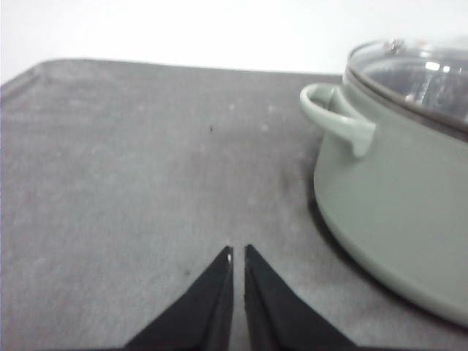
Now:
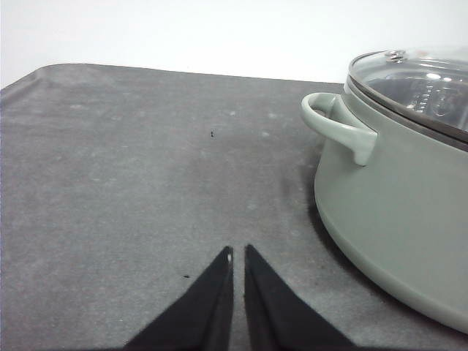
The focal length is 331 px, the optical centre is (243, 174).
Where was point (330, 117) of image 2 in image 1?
[329, 109]
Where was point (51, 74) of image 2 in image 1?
[49, 69]
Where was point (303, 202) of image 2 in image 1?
[303, 197]
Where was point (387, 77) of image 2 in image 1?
[386, 67]
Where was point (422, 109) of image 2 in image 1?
[421, 99]
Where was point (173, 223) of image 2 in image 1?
[173, 219]
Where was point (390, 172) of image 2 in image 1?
[389, 167]
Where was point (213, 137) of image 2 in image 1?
[212, 132]
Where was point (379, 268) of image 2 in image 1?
[379, 263]
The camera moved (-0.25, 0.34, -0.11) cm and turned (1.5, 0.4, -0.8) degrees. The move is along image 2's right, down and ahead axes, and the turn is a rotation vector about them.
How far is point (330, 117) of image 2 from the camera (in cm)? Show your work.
Same point in image 1: (329, 109)
Lens distortion: small
Corrected for the turn = (329, 109) rotated by (-1.5, -0.4, 0.8) degrees = (327, 119)
Disparity in x = 327 − 330 = -3 px, too small to triangulate
Depth ≈ 27.1 cm
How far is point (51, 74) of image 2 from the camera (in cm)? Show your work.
Same point in image 1: (49, 69)
Lens distortion: small
Corrected for the turn = (49, 69) rotated by (-1.5, -0.4, 0.8) degrees = (49, 75)
Disparity in x = 49 − 51 = -2 px, too small to triangulate
Depth ≈ 63.3 cm
